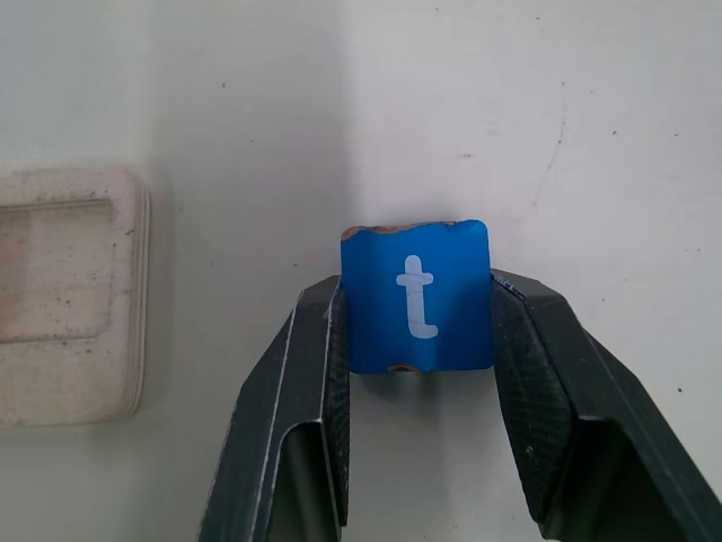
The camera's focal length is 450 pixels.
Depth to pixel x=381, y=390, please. 10.2 cm.
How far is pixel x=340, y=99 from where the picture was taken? 11.7 cm.
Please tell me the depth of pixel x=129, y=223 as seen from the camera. 10.4 cm.
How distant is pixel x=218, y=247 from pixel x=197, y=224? 0.8 cm.
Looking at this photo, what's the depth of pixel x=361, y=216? 11.1 cm.
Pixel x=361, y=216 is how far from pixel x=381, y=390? 4.2 cm.
